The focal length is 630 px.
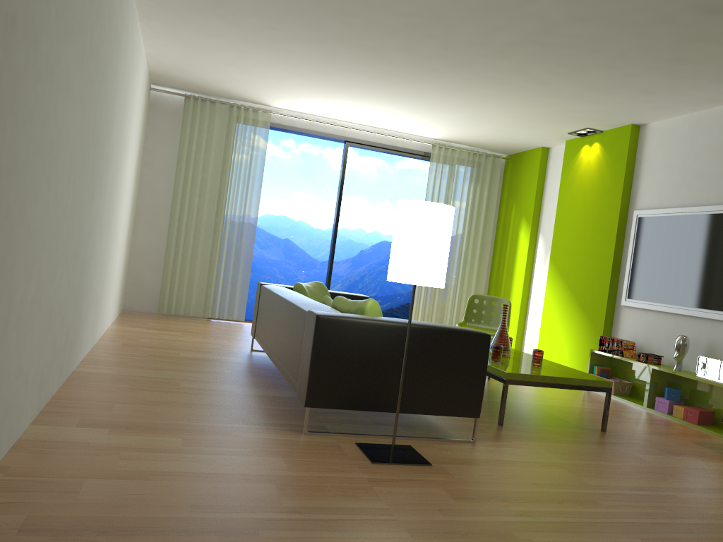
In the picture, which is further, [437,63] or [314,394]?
[437,63]

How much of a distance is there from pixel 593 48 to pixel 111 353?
4143mm

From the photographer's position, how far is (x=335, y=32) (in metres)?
4.77

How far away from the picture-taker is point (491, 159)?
27.5 feet

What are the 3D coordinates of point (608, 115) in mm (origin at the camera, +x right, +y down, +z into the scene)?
(2372, -1497, 6020)

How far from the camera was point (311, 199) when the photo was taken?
1414cm

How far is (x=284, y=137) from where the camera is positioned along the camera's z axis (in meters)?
13.9

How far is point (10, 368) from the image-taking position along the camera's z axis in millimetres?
2321

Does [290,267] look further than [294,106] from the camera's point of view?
Yes

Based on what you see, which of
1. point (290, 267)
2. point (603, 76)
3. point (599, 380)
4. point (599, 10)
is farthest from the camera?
point (290, 267)

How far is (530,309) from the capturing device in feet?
25.3

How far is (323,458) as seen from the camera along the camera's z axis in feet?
9.47

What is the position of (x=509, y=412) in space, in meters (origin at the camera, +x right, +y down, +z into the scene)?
(1.05, 1.01, 4.46)

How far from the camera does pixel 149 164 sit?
732cm

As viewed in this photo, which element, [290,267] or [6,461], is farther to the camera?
[290,267]

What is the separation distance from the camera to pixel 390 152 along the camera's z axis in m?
8.17

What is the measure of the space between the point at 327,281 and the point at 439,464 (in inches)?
201

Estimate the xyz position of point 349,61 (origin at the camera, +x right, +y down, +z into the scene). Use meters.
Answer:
(-0.11, -1.82, 5.44)

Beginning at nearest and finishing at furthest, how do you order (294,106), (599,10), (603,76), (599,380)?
(599,10) < (599,380) < (603,76) < (294,106)

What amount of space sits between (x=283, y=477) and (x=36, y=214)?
1.43m

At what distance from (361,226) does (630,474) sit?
11312mm

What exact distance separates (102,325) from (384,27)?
3330mm

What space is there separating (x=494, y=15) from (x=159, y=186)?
4.66 meters
